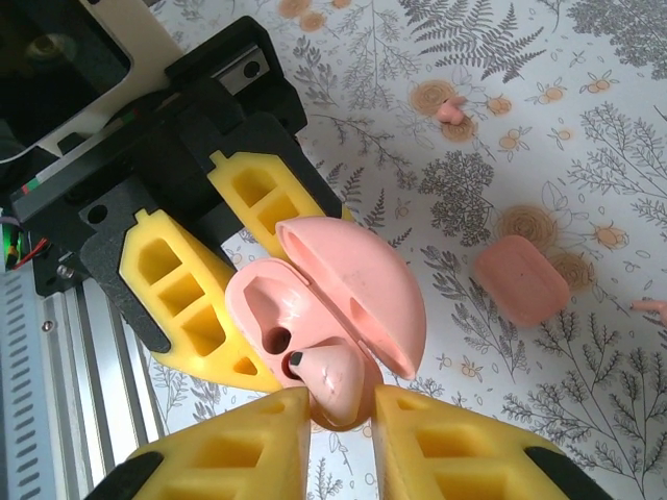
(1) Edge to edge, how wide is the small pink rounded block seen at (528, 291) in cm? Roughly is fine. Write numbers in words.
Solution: six centimetres
